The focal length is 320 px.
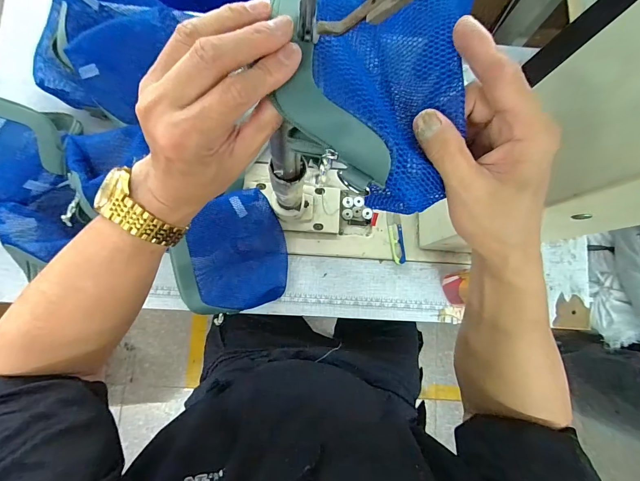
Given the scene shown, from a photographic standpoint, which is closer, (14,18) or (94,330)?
(94,330)

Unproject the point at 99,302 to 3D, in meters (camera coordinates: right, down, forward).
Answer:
(-0.176, 0.049, 0.259)

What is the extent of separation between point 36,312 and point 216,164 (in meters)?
0.19

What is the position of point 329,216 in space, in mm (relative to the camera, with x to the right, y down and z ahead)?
(19, -48, 634)

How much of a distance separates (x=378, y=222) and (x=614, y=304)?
3.062 feet

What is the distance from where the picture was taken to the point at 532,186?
0.20 meters

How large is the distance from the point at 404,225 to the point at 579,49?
39.1 cm

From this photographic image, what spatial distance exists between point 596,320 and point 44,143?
1573 millimetres

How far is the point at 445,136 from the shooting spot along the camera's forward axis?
20.4cm

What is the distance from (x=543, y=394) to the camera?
0.29 meters

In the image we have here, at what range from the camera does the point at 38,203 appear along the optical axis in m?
0.54

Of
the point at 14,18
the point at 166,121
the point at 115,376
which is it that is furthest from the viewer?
the point at 115,376

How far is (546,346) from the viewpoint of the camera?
0.28m

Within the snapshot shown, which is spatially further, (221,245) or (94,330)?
(221,245)

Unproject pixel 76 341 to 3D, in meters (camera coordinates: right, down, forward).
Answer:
(-0.197, 0.082, 0.261)

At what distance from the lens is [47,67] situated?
0.56 meters

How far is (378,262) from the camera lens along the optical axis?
0.64 m

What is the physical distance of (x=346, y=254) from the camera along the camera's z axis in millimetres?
646

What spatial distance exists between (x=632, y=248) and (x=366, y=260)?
0.90m

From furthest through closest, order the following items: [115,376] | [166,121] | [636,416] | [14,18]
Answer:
1. [115,376]
2. [636,416]
3. [14,18]
4. [166,121]

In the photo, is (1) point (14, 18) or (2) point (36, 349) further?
(1) point (14, 18)

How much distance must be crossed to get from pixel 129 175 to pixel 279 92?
0.14 m

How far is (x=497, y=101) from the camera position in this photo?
196mm
